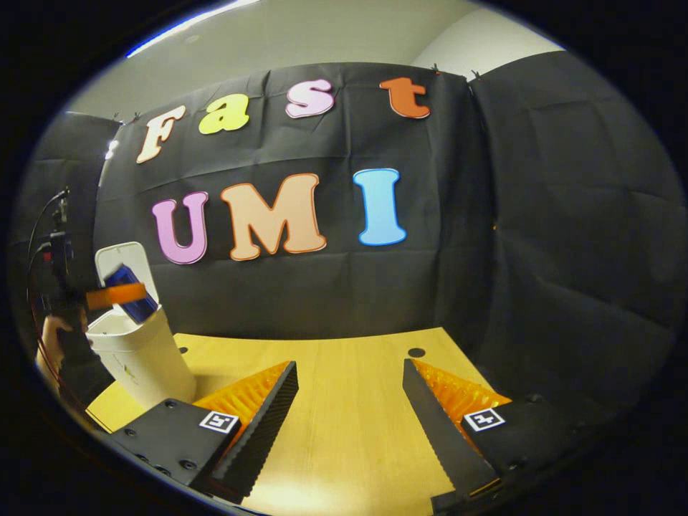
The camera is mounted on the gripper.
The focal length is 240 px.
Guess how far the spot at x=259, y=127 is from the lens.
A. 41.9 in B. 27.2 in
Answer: B.
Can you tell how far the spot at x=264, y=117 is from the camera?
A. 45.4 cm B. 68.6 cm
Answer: B.
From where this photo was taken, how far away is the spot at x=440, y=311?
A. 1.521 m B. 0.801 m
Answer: B.
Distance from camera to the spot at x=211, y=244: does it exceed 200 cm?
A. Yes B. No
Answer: B.
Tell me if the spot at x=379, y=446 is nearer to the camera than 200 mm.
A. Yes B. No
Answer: B.
